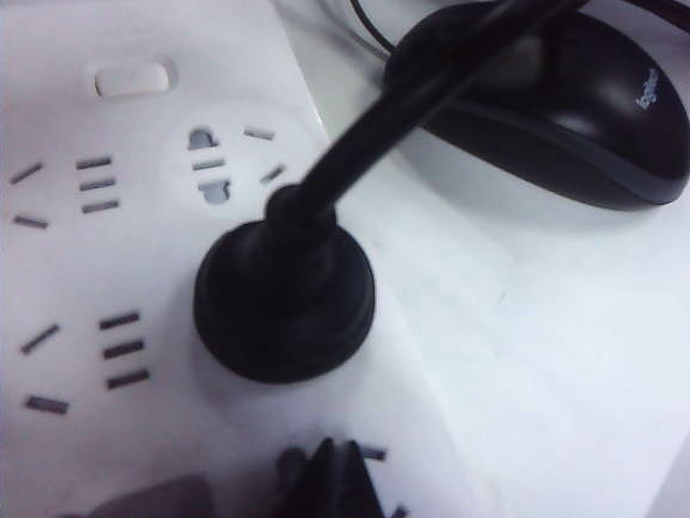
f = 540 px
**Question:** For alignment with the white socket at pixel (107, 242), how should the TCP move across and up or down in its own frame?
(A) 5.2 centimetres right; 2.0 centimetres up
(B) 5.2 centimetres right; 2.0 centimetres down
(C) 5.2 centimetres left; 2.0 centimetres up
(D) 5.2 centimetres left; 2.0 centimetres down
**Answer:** C

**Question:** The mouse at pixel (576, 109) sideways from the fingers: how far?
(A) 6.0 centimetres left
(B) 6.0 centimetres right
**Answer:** B

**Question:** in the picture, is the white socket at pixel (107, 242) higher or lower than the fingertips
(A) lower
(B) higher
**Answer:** B

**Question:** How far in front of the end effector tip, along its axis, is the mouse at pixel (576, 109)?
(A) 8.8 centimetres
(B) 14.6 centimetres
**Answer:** A

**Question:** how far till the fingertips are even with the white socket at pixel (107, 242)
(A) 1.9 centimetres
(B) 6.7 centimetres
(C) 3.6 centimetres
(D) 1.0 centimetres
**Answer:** C

